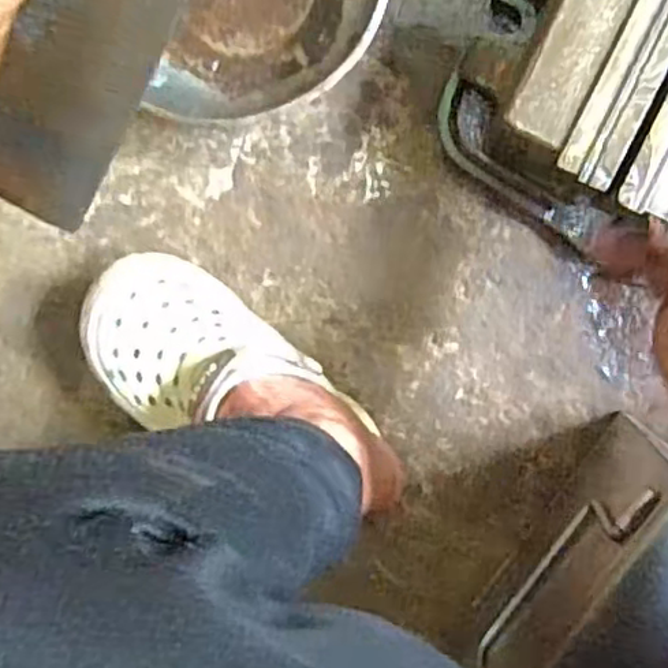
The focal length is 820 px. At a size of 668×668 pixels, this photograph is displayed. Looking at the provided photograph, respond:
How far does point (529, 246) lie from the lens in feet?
2.145

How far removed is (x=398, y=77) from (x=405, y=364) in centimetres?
23.7

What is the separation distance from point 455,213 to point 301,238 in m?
0.128

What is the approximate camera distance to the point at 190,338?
653 mm

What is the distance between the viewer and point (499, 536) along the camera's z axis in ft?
2.254

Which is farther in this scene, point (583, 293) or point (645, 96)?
point (583, 293)

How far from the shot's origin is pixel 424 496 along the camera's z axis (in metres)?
0.693

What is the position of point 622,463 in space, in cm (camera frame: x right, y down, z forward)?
(23.9, 10.8, 65.7)

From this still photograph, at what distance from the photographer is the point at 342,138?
67.0 cm

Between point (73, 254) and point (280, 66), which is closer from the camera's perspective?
point (280, 66)

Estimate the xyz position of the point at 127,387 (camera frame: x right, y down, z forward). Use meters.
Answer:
(-0.149, 0.037, 0.667)

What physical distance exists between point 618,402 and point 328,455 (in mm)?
283

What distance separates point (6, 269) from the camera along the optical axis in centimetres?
74.1

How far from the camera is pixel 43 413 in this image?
75.0 centimetres

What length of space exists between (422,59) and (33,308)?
1.257 ft

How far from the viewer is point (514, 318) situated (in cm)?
66.3

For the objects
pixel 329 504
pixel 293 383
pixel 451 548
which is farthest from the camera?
pixel 451 548

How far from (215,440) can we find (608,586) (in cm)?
23.3

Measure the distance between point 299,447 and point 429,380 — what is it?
9.23 inches

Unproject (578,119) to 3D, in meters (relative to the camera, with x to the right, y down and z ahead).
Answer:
(0.160, -0.141, 0.509)

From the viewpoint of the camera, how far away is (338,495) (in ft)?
1.635

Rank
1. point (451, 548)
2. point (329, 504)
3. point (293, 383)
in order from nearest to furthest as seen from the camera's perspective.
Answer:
point (329, 504), point (293, 383), point (451, 548)

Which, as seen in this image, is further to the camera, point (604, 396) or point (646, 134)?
point (604, 396)
